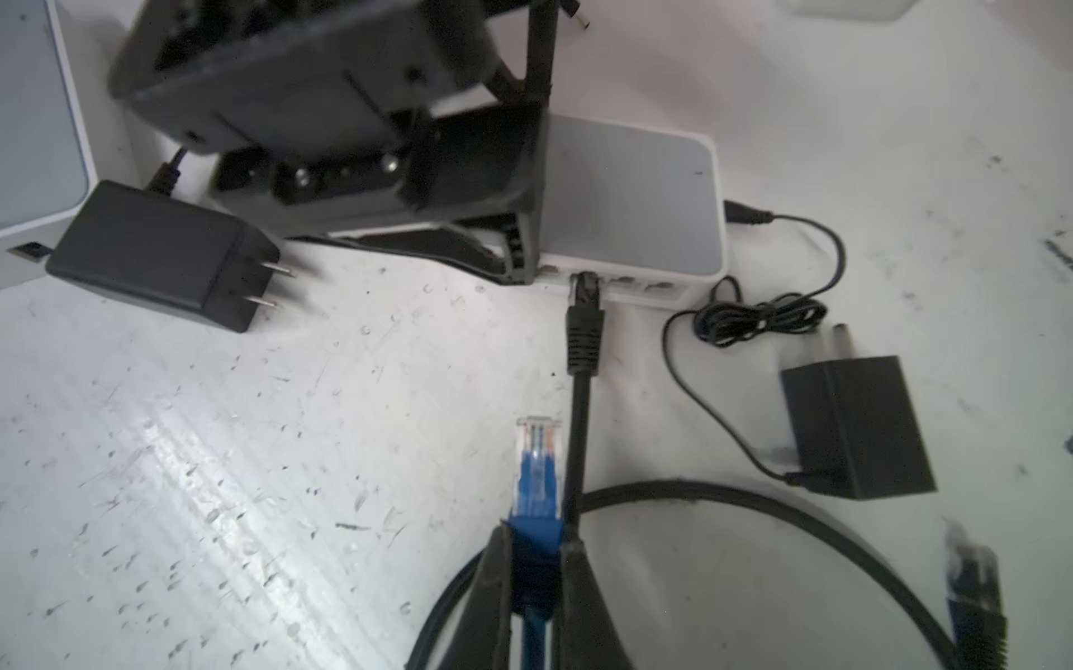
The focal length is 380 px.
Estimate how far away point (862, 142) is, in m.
0.22
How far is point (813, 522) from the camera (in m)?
0.15
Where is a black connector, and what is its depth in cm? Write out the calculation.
Position in the image: (169, 257)
Edge pixels: (153, 308), (183, 203)
Size in pixels = √((183 - 153)² + (308 - 203)²) = 109 px
Actual size ≈ 3.5 cm
Depth = focal length · actual size / size in pixels = 380 · 3.5 / 109 = 12.2 cm
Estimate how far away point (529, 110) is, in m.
0.07
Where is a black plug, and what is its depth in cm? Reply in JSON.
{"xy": [862, 454], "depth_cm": 13.9}
